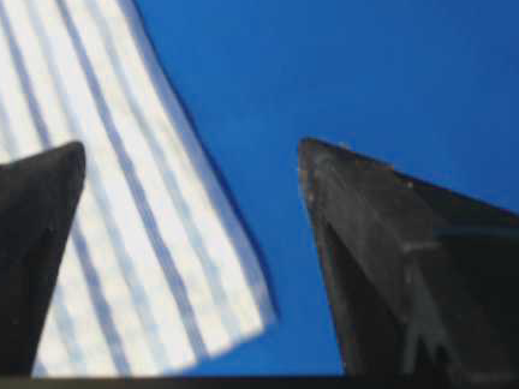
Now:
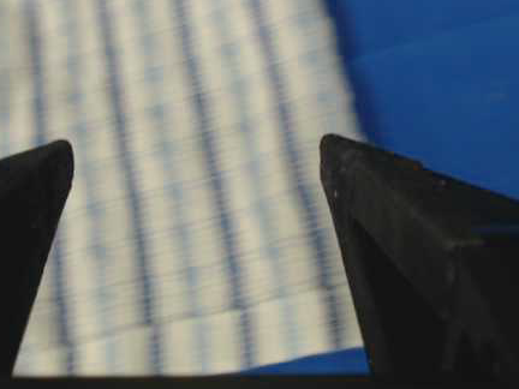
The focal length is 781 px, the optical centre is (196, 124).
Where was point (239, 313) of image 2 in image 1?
out of view
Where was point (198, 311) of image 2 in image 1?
out of view
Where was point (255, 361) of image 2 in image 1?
out of view
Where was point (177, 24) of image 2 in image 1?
out of view
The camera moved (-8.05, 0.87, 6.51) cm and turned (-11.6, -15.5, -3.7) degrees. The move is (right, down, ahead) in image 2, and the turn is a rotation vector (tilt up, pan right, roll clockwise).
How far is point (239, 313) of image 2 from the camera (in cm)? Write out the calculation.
Same point in image 1: out of view, so can't triangulate
Depth by eye ≈ 22.1 cm
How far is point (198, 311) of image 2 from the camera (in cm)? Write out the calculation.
Same point in image 1: out of view, so can't triangulate
Depth by eye ≈ 22.4 cm
